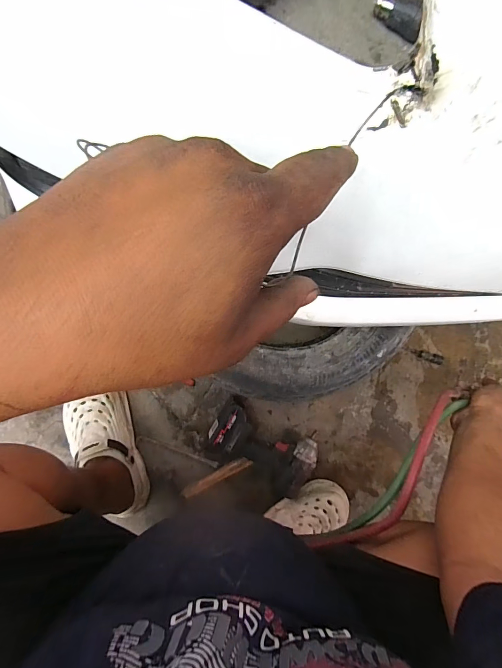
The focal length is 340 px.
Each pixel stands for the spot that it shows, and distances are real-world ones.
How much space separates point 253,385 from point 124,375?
0.486 m

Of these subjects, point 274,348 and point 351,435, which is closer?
point 274,348

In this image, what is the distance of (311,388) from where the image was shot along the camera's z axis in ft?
1.967

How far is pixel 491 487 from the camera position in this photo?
1.371ft

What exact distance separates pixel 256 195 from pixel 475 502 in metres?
0.459

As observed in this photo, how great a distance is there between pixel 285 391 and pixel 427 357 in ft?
1.344

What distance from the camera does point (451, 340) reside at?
2.665 ft

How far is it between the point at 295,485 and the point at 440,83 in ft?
2.323

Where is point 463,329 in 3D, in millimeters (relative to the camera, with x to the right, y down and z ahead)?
(500, -11, 812)

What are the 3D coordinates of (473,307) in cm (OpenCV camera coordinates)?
(36.7, -4.5, 56.9)

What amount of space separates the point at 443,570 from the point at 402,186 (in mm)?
396

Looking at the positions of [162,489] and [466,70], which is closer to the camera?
[466,70]

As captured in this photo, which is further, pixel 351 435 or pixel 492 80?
pixel 351 435

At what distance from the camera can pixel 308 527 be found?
709mm

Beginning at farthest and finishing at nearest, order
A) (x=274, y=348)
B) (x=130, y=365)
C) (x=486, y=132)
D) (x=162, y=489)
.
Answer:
(x=162, y=489) → (x=274, y=348) → (x=486, y=132) → (x=130, y=365)

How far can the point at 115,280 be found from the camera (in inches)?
3.88

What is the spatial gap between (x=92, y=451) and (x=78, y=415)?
0.261 ft

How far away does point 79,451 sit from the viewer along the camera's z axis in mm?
644

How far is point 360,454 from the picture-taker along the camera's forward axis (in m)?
0.794

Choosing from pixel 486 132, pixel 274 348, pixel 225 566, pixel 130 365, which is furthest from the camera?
pixel 274 348

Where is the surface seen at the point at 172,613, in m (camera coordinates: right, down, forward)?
(-0.059, 0.211, 0.262)

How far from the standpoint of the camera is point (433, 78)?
0.187m

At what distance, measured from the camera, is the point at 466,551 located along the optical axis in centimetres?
37.3
